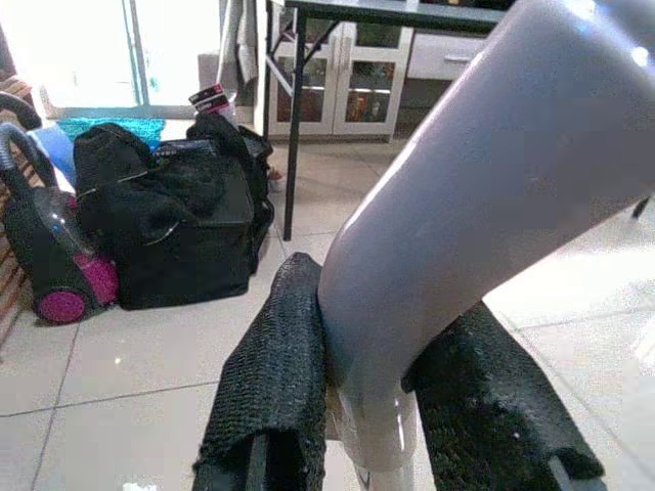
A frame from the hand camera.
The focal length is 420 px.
the depth at the surface at (231, 182)?
1.143 m.
I'm wondering how far the surface at (489, 320) is from the surface at (231, 182).
1.128 m.
Please give distance of the surface at (395, 426) from the surface at (570, 26).
0.078 m.
Compute the depth of the surface at (489, 320) in camera coordinates.
0.067 m.
Which of these is closer to the viewer: the surface at (395, 426) or the surface at (570, 26)?
The surface at (570, 26).
Looking at this photo, what's the depth of the surface at (130, 322)?
0.978 m.
dist the surface at (130, 322) to the surface at (37, 384)?
0.210 m.
